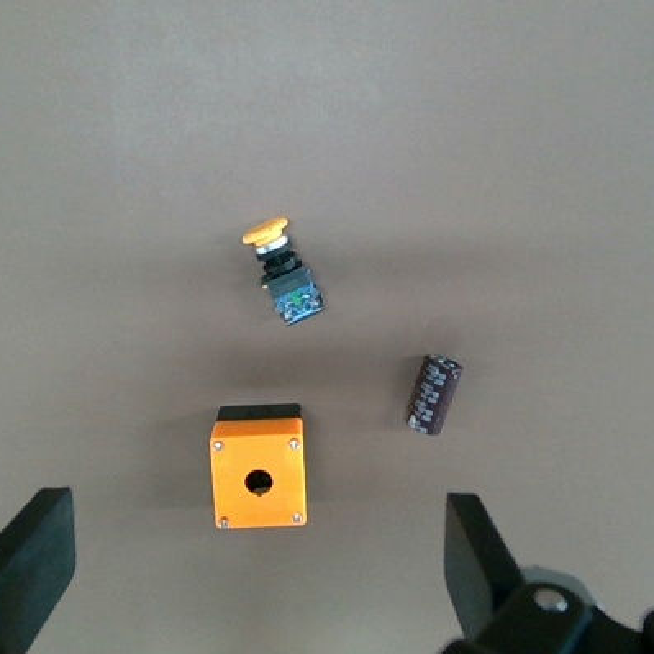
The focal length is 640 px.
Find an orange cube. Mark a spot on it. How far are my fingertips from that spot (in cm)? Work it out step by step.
Where the fingertips would meet: pixel (265, 508), depth ~ 16.4 cm
Orange cube: pixel (254, 467), depth ~ 49.2 cm
Ahead = object depth - fingertip depth = 49.2 - 16.4 = 32.8 cm
Right of the fingertips ~ -3.0 cm
Down from the fingertips ~ 8.8 cm
Straight-line distance = sqrt(ahead**2 + right**2 + down**2) = sqrt(32.8**2 + (-3.0)**2 + 8.8**2) = 34.1 cm
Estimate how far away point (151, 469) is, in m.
0.559
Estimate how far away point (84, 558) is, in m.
0.575
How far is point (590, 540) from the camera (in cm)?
58.4
